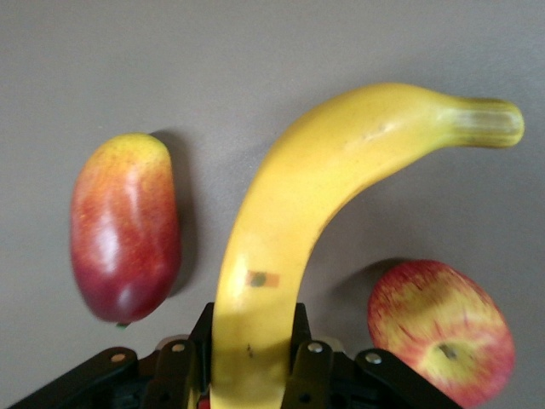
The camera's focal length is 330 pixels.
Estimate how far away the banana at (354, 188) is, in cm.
12.8
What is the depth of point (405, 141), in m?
0.121
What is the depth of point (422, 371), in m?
0.165
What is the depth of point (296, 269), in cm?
12.3
